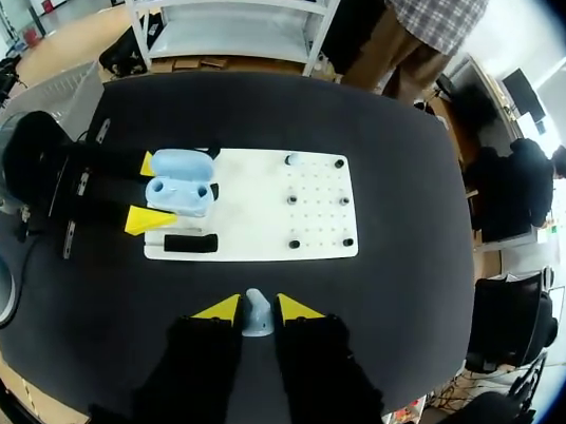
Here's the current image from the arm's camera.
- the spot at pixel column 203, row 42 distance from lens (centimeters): 110.1
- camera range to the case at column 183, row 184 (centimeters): 14.2
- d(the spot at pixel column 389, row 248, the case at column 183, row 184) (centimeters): 31.8
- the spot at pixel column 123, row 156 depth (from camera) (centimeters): 14.4
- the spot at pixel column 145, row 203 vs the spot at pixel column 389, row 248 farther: spot at pixel column 389, row 248
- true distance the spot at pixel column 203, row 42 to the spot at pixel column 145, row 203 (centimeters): 143.8
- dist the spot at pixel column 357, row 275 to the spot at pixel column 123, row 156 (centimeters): 32.4
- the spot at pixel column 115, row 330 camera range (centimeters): 21.1
